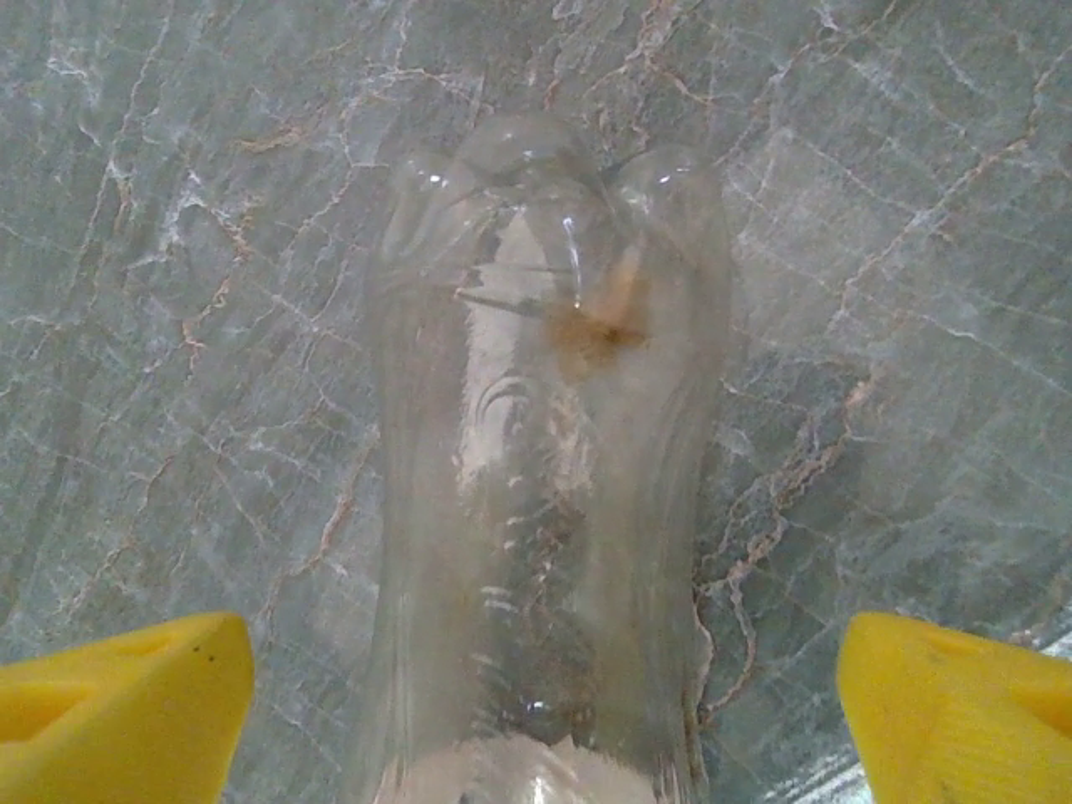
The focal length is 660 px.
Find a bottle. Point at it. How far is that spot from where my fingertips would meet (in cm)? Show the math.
Where the fingertips would meet: pixel (545, 642), depth ≈ 9.3 cm
Bottle: pixel (548, 297), depth ≈ 12.9 cm
Ahead = object depth − fingertip depth = 12.9 − 9.3 = 3.6 cm
Right of the fingertips ≈ 0.1 cm
Down from the fingertips ≈ -5.5 cm
Distance = √(ahead² + right² + down²) = √(3.6² + 0.1² + (-5.5)²) = 6.6 cm
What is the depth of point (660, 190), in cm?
13.6
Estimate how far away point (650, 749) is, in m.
0.123
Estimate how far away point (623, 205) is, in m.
0.136
